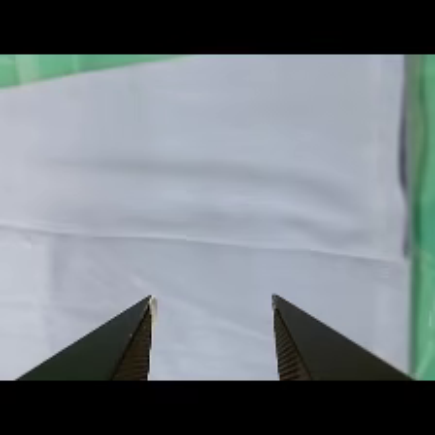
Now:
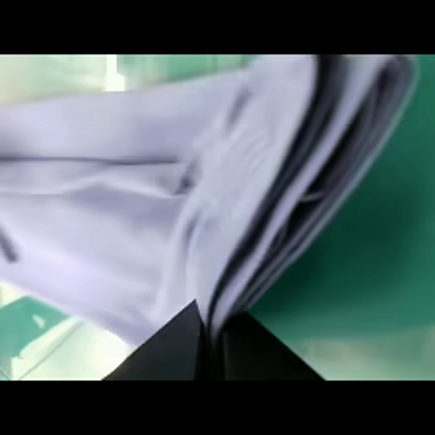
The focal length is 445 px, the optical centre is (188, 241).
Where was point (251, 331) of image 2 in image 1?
on the gripper
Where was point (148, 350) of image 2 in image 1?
on the gripper
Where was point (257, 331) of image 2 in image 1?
on the gripper
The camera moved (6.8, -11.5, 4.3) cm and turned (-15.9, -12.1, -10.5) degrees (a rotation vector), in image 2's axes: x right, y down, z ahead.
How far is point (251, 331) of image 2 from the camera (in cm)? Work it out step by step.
Same point in image 1: it moves with the camera, so can't triangulate
Depth ≈ 13.1 cm
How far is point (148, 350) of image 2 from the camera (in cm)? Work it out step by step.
Same point in image 1: it moves with the camera, so can't triangulate
Depth ≈ 11.9 cm
